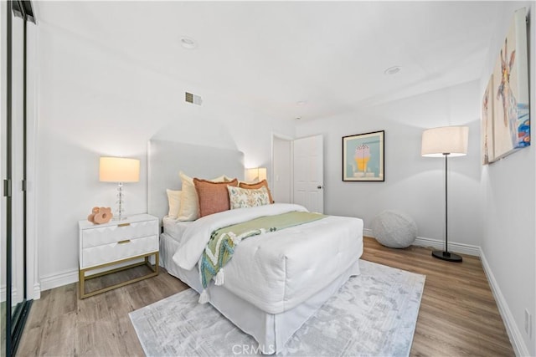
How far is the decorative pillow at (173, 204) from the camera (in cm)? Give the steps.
Opposite edges: (173, 190), (171, 218)
Real span ~ 35.9 cm
Span in pixels = sqrt((173 - 171)**2 + (218 - 190)**2) = 28 px
Focal length ~ 210 px
Distance from the camera = focal length * real span / span in pixels = 210 * 35.9 / 28 = 269.2 cm
